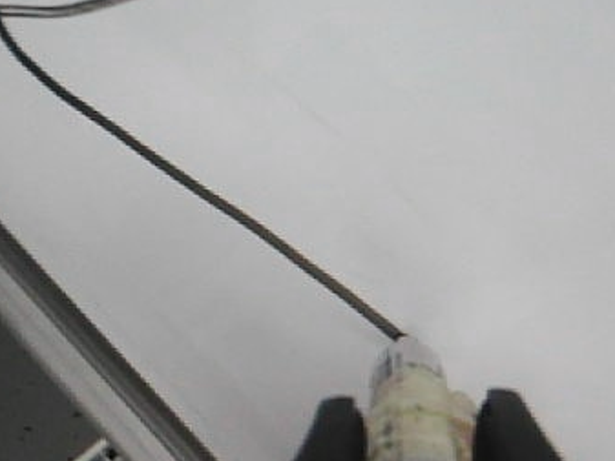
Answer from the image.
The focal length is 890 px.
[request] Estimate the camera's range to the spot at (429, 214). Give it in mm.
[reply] 202 millimeters, roughly.
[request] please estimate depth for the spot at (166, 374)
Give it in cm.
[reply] It's roughly 24.9 centimeters from the lens.
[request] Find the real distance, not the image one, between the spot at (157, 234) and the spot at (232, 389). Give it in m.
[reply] About 0.045 meters apart.
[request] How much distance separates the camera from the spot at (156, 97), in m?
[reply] I'd estimate 0.231 meters.
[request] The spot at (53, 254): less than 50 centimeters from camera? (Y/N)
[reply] Y.
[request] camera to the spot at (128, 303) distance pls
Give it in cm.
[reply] Approximately 25.0 centimeters.
